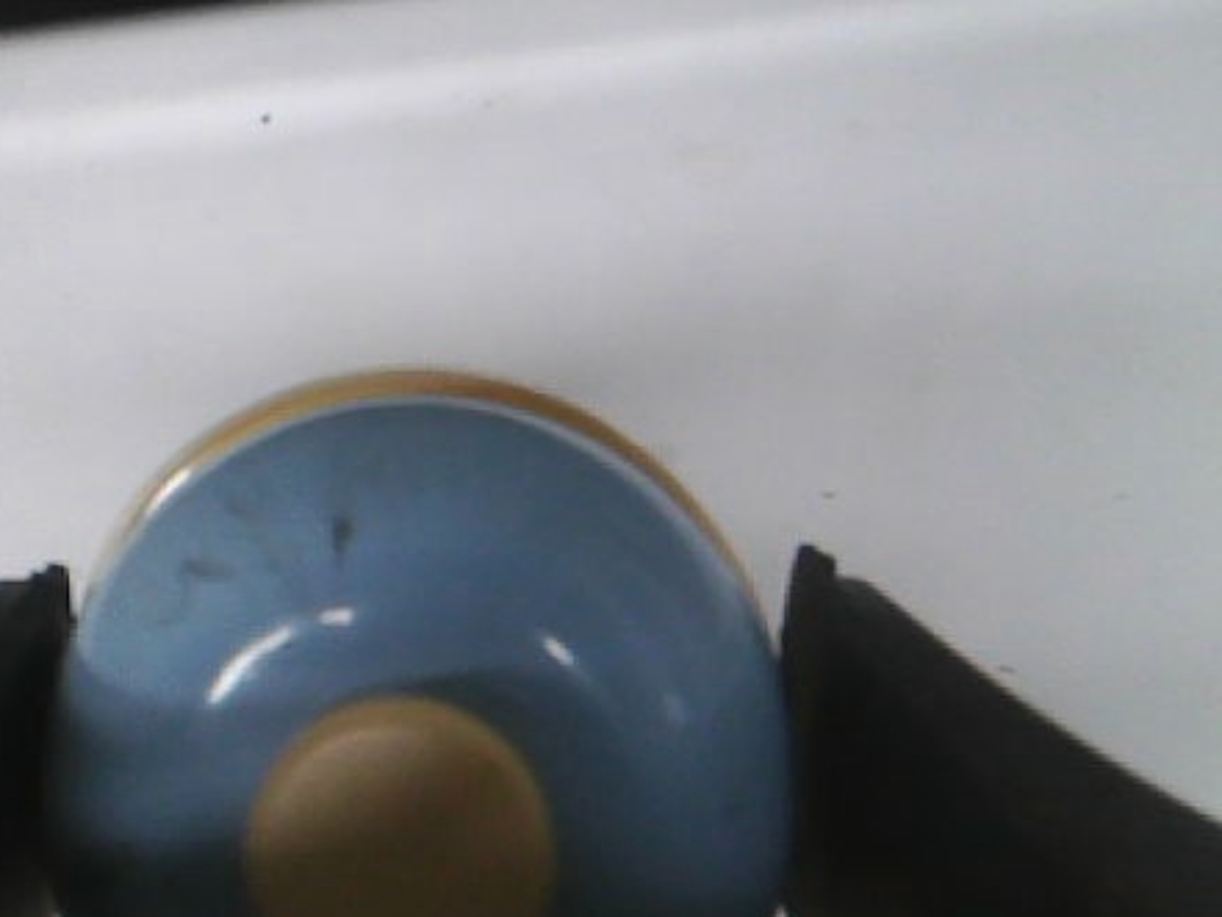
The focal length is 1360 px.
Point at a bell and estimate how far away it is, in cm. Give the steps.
Position in the image: (369, 591)
Edge pixels: (56, 729), (785, 729)
Size in pixels = 785 - 56 = 729 px
Real size ≈ 5.2 cm
Distance from the camera = focal length * real size / size in pixels = 1360 * 5.2 / 729 = 9.7 cm
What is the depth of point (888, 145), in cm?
22.7
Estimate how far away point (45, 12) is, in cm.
22.5
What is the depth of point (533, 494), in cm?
9.4
